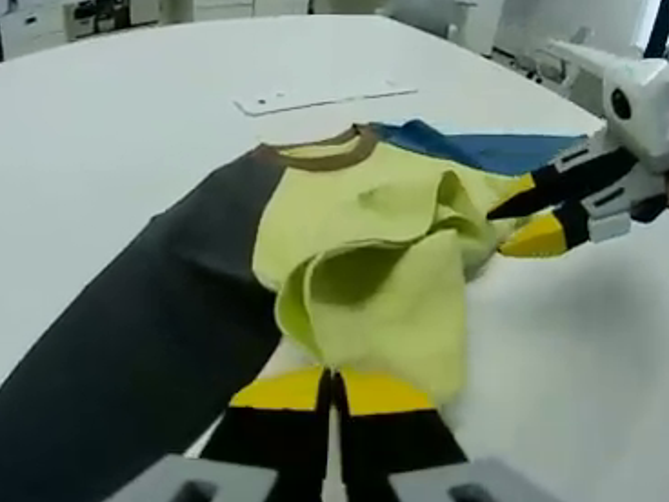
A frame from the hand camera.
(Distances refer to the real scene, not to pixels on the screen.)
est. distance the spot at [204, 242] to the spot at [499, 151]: 14.3 inches
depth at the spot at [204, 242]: 10.5 inches
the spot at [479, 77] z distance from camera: 26.9 inches
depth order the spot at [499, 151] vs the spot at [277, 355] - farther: the spot at [499, 151]
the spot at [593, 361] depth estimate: 9.3 inches
